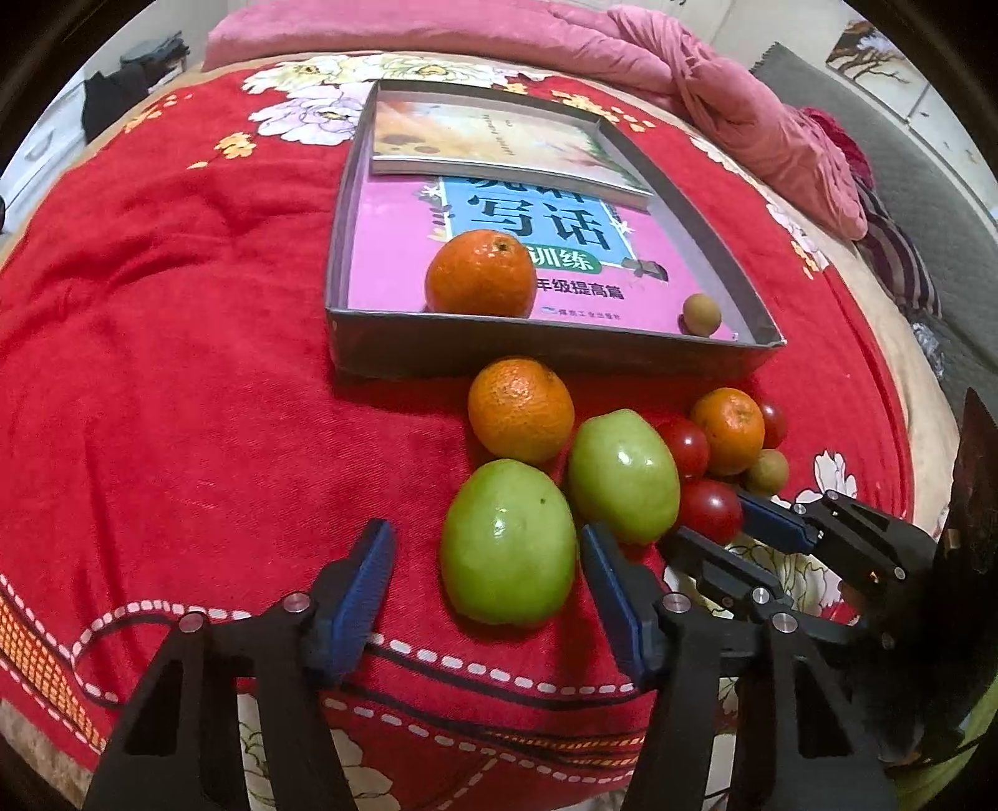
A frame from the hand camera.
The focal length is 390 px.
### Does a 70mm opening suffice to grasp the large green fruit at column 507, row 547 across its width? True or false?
True.

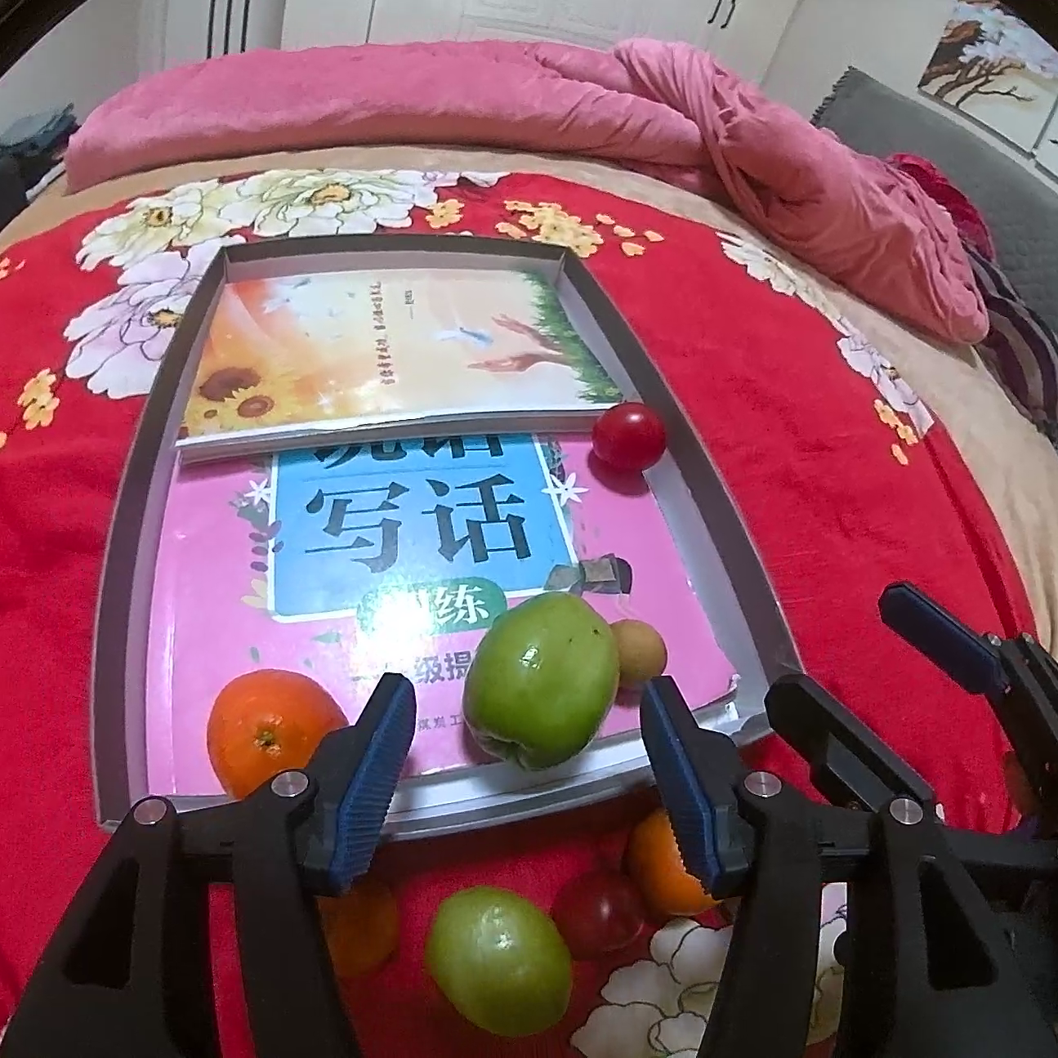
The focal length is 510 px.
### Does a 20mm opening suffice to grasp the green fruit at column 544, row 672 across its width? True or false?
False.

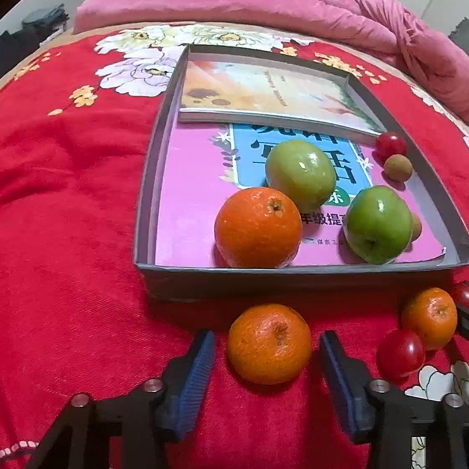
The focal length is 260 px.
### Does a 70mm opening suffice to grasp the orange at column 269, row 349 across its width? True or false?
True.

